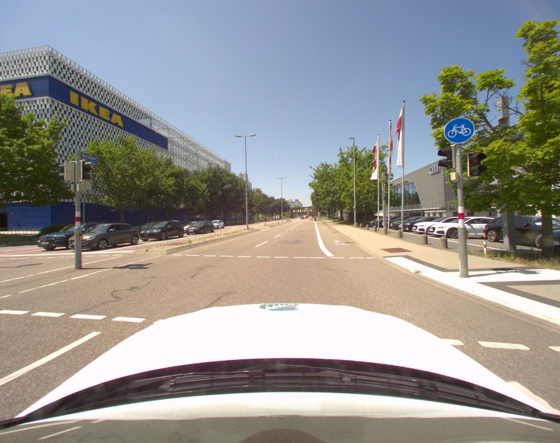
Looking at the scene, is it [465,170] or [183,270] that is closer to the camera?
[183,270]

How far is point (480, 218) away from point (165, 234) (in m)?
22.1

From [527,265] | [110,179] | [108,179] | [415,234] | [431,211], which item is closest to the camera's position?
[527,265]

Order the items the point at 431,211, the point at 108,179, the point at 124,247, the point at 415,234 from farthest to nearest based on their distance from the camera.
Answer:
1. the point at 431,211
2. the point at 108,179
3. the point at 415,234
4. the point at 124,247

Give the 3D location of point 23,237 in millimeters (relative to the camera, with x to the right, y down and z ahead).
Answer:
(-30257, 1878, 27529)

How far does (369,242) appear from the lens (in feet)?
43.6

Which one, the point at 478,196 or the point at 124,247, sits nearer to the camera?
the point at 478,196

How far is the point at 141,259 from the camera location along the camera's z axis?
28.5 feet

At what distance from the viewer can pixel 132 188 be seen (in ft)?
97.3

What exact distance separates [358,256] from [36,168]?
104 ft

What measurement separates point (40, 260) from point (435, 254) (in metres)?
15.6

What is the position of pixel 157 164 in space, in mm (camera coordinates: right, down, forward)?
(-20998, -9552, 40096)

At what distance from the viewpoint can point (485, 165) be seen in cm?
664

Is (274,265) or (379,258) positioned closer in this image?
(274,265)

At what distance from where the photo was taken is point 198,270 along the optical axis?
22.5 feet

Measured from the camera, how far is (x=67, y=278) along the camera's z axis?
6.05 metres

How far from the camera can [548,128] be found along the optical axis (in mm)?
6488

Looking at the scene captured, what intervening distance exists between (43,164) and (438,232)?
127 feet

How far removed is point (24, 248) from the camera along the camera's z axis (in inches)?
656

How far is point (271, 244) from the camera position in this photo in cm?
1342

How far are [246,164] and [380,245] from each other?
17501 millimetres

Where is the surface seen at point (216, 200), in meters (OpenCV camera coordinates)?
(-15.85, -5.10, 58.88)

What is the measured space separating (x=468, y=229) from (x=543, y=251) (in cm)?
872
